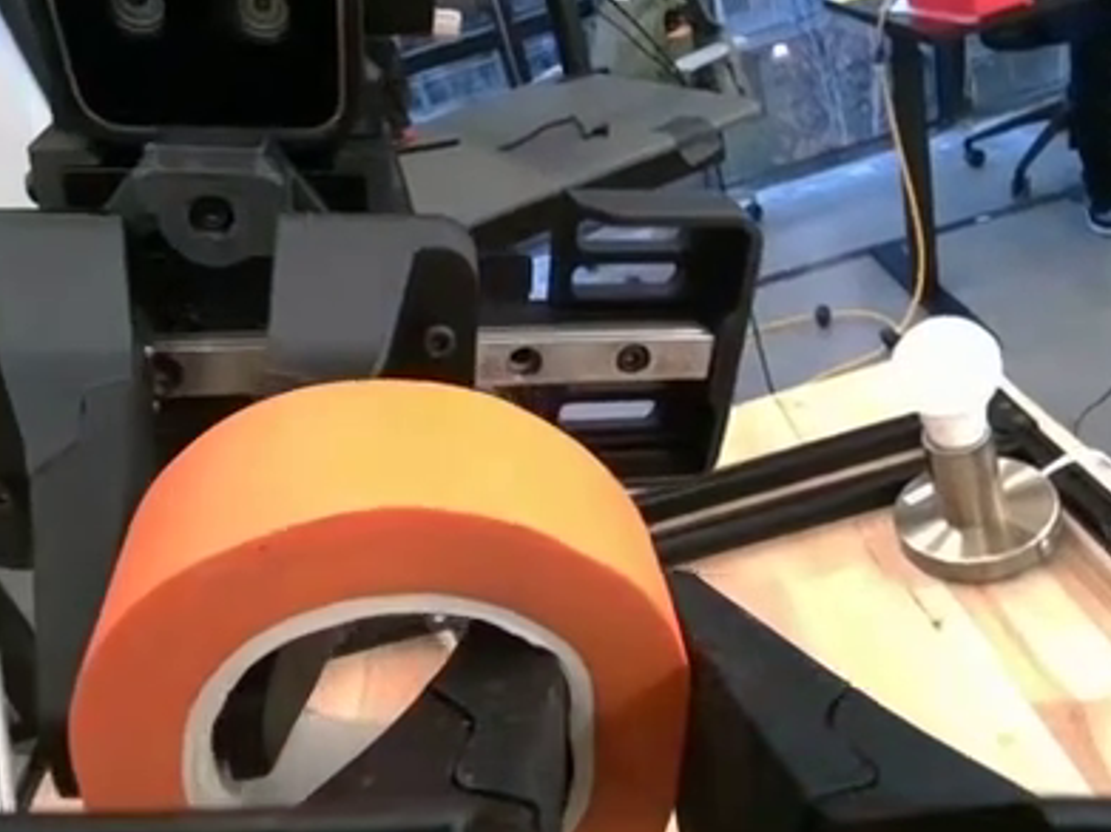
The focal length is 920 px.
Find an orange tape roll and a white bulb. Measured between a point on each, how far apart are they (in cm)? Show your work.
Orange tape roll: at (385, 495), depth: about 7.7 cm
White bulb: at (947, 353), depth: about 51.7 cm
Gap across the image: about 25.4 cm
Depth gap = 51.7 - 7.7 = 44.0 cm
Total distance = sqrt(gap across the image^2 + depth gap^2) = sqrt(25.4^2 + 44.0^2) = 50.8 cm
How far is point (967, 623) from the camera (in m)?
0.534
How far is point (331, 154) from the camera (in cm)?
15.6
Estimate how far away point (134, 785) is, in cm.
8.4
